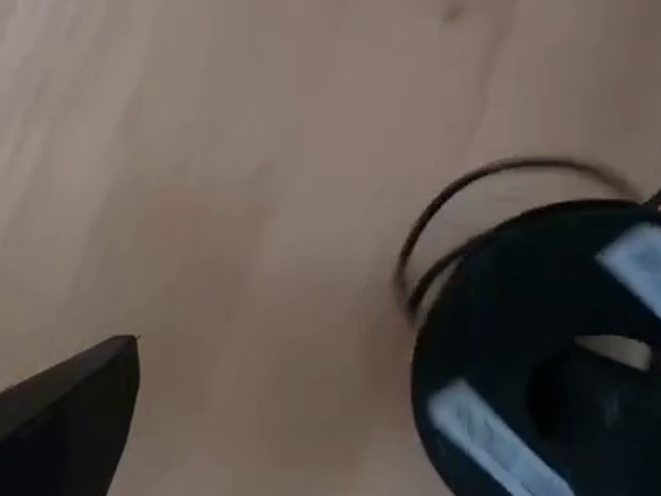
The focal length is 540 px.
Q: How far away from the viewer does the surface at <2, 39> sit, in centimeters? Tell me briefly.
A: The estimated depth of the surface at <2, 39> from the camera is 13.6 cm.
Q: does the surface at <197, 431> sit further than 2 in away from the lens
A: Yep
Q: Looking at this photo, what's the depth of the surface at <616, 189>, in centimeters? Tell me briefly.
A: The distance from the camera to the surface at <616, 189> is 14.1 cm.
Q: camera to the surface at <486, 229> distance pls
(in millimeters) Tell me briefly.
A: Relative to the camera, the surface at <486, 229> sits at a depth of 138 mm.
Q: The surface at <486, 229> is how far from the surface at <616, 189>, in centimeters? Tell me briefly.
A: Between the surface at <616, 189> and the surface at <486, 229>, the distance is 3.4 cm.
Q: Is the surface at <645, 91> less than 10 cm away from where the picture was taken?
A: Nope
